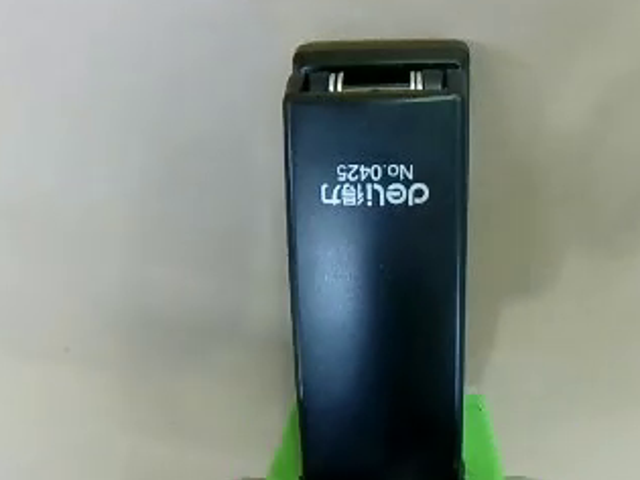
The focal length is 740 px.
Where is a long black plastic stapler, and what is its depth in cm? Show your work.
Pixel: (376, 279)
Edges: (293, 349), (464, 349)
Apparent size = 464 - 293 = 171 px
Actual size ≈ 2.5 cm
Distance from the camera = focal length · actual size / apparent size = 740 · 2.5 / 171 = 10.8 cm
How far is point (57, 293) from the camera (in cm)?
16.9
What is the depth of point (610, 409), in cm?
17.2
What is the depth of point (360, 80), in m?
0.105
